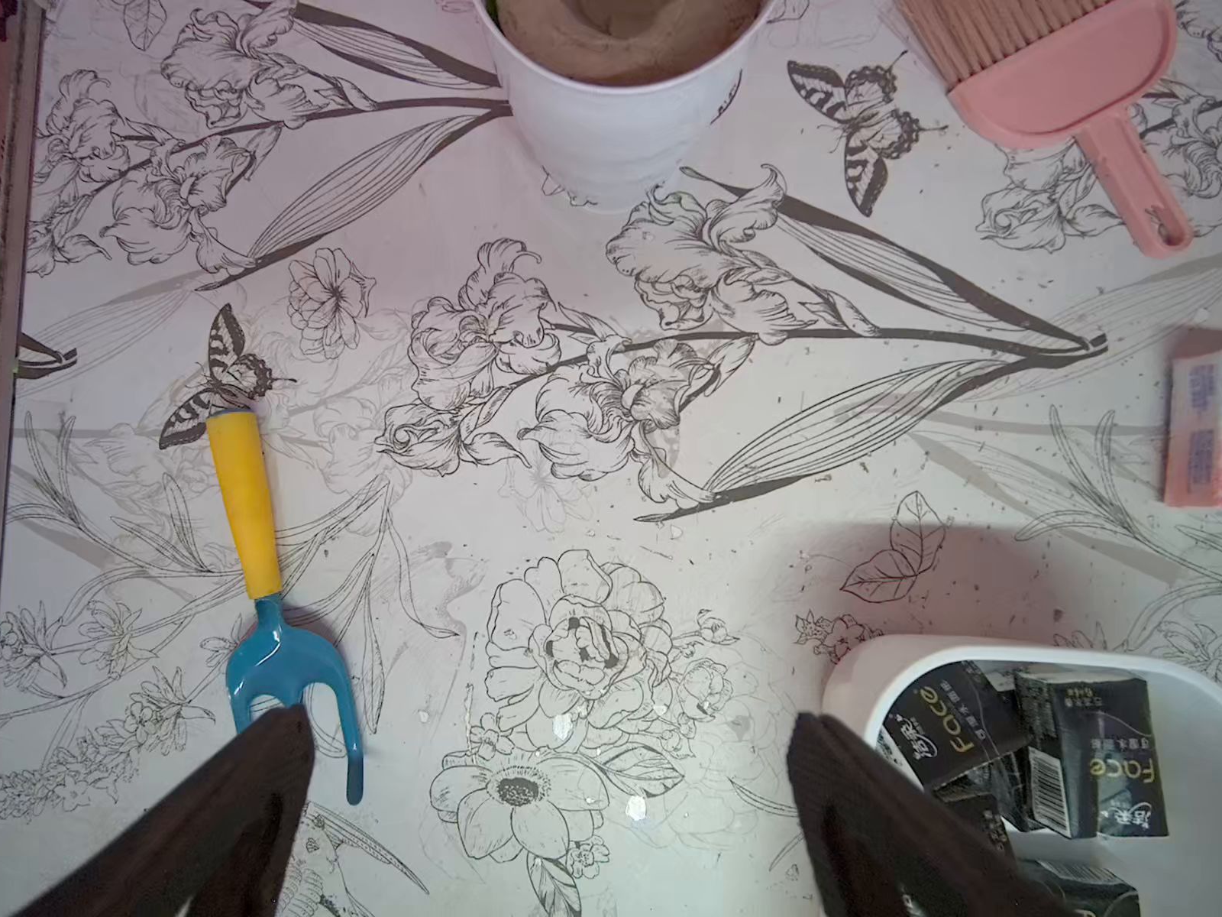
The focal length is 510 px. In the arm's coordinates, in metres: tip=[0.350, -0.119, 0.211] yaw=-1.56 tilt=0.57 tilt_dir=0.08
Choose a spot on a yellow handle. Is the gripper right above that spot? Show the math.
Yellow handle: at (233, 428)
Where the gripper would land: (573, 580)
Offset right in the image ≈ -0.193 m
Offset up in the image ≈ 0.082 m
Image right, in the arm's axes = (cos(yaw), sin(yaw)) = (cos(-1.56), sin(-1.56)) = (0.011, -1.000)
Image up, in the arm's axes = (-sin(yaw), cos(yaw)) = (1.000, 0.011)
Move = offset right · image right + offset up · image up = -0.193 · (0.011, -1.000) + 0.082 · (1.000, 0.011) = (0.080, 0.194) m
Goal = tip + move = (0.350, -0.119) + (0.080, 0.194) = (0.430, 0.075) m
Length of the move = √(0.080² + 0.194²) = 0.210 m
Lined up (within 0.02 m)? 0.210 ≥ 0.02, so no
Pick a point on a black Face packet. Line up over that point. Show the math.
Black Face packet: at (1088, 714)
Where the gripper would land: (573, 580)
Offset right in the image ≈ 0.234 m
Offset up in the image ≈ -0.048 m
Image right, in the arm's axes = (cos(yaw), sin(yaw)) = (cos(-1.56), sin(-1.56)) = (0.011, -1.000)
Image up, in the arm's axes = (-sin(yaw), cos(yaw)) = (1.000, 0.011)
Move = offset right · image right + offset up · image up = 0.234 · (0.011, -1.000) + (-0.048) · (1.000, 0.011) = (-0.045, -0.235) m
Goal = tip + move = (0.350, -0.119) + (-0.045, -0.235) = (0.305, -0.354) m
Length of the move = √((-0.045)² + (-0.235)²) = 0.239 m
Lined up already (within 0.02 m)? 0.239 ≥ 0.02, so no
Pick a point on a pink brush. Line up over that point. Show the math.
Pink brush: at (1047, 68)
Where the gripper would land: (573, 580)
Offset right in the image ≈ 0.270 m
Offset up in the image ≈ 0.270 m
Image right, in the arm's axes = (cos(yaw), sin(yaw)) = (cos(-1.56), sin(-1.56)) = (0.011, -1.000)
Image up, in the arm's axes = (-sin(yaw), cos(yaw)) = (1.000, 0.011)
Move = offset right · image right + offset up · image up = 0.270 · (0.011, -1.000) + 0.270 · (1.000, 0.011) = (0.273, -0.267) m
Goal = tip + move = (0.350, -0.119) + (0.273, -0.267) = (0.623, -0.386) m
Length of the move = √(0.273² + (-0.267)²) = 0.382 m
Lined up already (within 0.02 m)? 0.382 ≥ 0.02, so no
